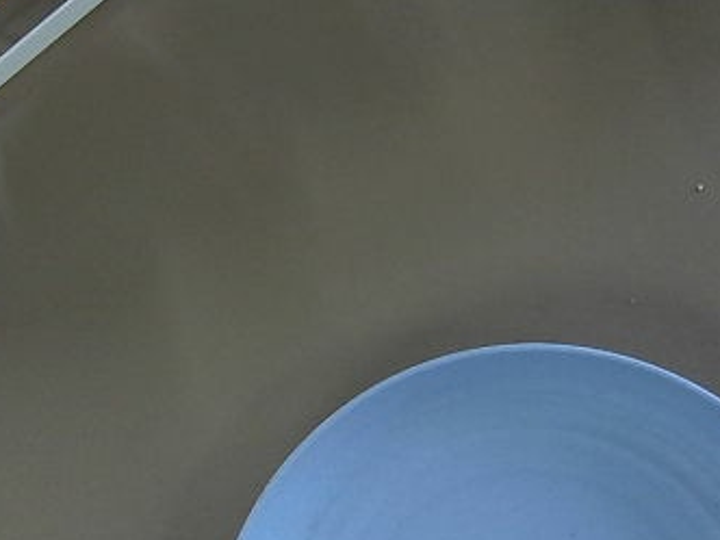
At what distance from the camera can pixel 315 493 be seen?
0.365 metres

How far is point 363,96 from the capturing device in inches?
15.51

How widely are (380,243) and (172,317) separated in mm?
86

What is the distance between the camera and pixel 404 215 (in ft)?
1.268

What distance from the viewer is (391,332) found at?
382mm

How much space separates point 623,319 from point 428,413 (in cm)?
8.1

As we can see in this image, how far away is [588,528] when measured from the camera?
1.184ft

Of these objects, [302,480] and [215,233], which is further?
[215,233]

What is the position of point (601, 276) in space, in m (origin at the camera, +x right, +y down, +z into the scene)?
(0.090, 0.002, 0.375)

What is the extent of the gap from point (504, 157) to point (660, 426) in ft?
0.378

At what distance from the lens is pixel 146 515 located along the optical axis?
38.5 cm

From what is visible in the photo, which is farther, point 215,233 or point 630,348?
point 215,233

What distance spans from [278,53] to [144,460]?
0.547 feet

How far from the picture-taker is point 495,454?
1.205 ft

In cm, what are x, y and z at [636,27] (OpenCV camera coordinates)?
(10.5, -9.3, 38.4)

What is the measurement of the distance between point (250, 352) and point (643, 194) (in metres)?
0.160

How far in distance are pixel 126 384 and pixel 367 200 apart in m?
0.117

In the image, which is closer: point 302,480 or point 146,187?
point 302,480

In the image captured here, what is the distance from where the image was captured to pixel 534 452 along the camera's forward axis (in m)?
0.365

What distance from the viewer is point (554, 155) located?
0.382 metres

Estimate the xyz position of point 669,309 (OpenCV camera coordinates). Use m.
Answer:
(0.114, 0.014, 0.370)
